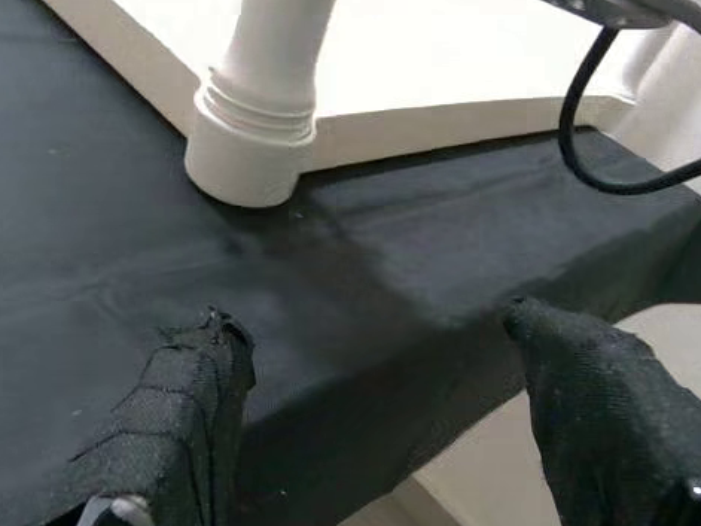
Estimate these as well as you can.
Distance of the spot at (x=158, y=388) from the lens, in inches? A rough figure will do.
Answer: 3 inches.
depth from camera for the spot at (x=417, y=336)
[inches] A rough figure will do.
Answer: 9 inches.
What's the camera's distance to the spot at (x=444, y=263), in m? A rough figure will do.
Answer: 0.29 metres.
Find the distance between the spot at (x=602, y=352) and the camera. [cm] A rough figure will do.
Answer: 8 centimetres.
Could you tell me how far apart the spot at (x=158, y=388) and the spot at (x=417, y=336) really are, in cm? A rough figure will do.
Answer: 17 centimetres.
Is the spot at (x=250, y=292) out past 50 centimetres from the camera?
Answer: No.
